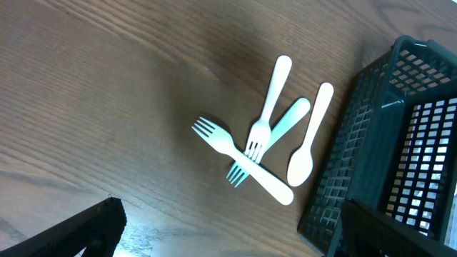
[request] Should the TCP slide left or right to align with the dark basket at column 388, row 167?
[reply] right
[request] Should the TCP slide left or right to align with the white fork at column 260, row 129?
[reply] right
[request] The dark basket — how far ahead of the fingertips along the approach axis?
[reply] 0.210 metres
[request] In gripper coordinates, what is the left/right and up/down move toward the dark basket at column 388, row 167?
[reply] 0.234 metres right, 0.129 metres down
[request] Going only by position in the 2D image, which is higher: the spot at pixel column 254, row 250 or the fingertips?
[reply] the fingertips
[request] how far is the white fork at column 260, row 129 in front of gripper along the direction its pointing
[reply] 0.196 metres
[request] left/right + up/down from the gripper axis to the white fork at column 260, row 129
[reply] 0.040 metres right, 0.060 metres down
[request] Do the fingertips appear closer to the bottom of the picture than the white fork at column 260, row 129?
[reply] yes
